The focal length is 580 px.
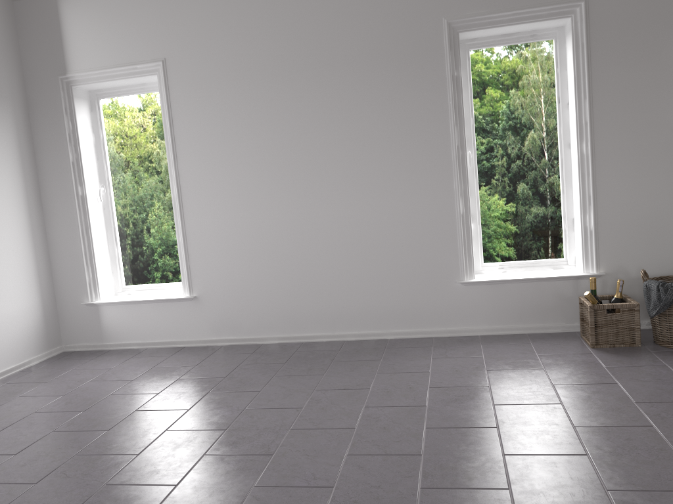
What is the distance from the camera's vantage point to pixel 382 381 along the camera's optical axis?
3.16m

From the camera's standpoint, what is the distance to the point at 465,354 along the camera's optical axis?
351 cm

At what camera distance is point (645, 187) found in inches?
143

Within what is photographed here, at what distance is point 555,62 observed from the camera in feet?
12.7

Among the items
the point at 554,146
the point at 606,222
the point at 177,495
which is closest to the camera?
the point at 177,495

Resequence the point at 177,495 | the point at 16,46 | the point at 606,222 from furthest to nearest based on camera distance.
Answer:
1. the point at 16,46
2. the point at 606,222
3. the point at 177,495

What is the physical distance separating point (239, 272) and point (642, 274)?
2605 mm

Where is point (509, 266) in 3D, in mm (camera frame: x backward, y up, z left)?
(-4086, -99, -1209)

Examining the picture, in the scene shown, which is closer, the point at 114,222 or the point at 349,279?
the point at 349,279

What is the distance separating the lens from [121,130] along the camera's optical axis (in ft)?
14.9

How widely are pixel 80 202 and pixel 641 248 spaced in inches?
155

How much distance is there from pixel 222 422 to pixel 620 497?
172 centimetres

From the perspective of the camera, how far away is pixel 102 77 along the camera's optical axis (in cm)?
424

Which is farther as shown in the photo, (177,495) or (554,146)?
(554,146)

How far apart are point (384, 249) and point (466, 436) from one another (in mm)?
1778

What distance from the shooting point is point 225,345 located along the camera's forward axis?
4.26 m

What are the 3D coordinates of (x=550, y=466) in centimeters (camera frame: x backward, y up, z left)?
(-209, -77, -77)

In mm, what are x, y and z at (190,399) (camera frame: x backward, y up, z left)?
(-3160, -800, 789)

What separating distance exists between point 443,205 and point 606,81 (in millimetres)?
1242

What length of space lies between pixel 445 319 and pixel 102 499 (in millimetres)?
2465

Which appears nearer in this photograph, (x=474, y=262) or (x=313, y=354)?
(x=313, y=354)

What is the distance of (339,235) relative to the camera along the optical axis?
13.2 ft

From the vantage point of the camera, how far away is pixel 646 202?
3639 mm
